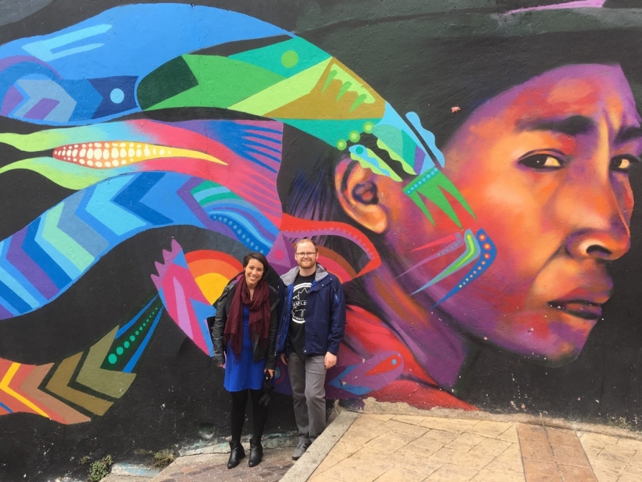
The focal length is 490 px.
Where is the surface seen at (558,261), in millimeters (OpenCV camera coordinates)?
(2032, 176, 4262)

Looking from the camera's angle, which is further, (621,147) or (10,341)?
(10,341)

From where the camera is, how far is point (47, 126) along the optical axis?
493 cm

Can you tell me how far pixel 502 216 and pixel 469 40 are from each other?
158 centimetres

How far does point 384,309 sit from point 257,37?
2.80 m

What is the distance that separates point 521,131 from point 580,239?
105cm

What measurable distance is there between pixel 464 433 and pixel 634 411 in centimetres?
145

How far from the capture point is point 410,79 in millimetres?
4448

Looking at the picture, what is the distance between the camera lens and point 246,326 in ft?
13.6

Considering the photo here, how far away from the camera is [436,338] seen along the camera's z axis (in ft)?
14.6

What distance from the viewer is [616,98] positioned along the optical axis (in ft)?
13.7

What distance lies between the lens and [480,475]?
3365mm

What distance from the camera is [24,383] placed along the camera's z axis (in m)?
5.01

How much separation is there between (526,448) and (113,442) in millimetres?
3849

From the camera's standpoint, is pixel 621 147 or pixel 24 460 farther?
pixel 24 460

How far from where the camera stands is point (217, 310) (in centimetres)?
420

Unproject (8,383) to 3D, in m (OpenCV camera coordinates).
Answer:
(-3.23, 1.47, 5.03)

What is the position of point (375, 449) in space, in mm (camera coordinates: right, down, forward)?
(415, 1583, 3760)

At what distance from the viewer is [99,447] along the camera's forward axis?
494cm

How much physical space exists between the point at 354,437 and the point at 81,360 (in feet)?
9.43
